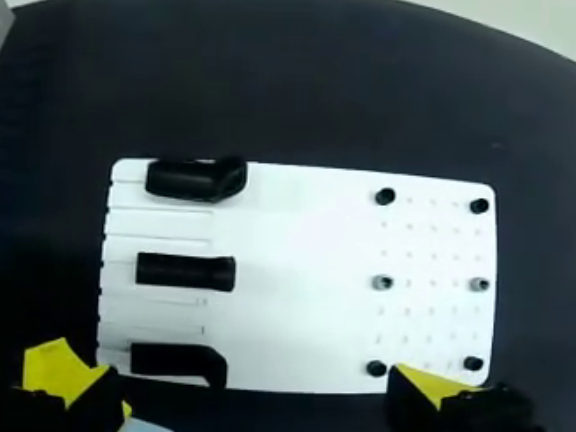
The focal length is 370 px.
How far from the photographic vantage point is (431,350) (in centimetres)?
24.4

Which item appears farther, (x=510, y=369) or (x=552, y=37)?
(x=552, y=37)

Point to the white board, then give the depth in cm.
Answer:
(302, 271), 24.9 cm

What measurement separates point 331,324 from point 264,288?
0.051 metres

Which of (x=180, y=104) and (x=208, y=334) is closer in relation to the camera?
(x=208, y=334)

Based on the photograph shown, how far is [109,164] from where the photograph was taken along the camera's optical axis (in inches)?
10.15

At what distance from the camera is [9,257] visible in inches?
9.38

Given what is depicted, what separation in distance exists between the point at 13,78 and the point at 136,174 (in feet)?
0.622

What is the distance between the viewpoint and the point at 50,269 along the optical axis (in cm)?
23.9

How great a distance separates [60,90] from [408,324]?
341mm

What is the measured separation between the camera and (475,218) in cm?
26.5

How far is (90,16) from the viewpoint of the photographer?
0.939 ft

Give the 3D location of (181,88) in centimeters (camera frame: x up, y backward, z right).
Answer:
(10.2, -27.3, -8.2)

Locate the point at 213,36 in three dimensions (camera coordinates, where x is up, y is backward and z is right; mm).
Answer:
(154, -284, -61)

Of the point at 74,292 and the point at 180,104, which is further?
the point at 180,104

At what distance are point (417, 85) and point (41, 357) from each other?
1.018ft

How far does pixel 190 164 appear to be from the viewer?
23.3 centimetres

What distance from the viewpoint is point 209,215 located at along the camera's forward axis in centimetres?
25.2
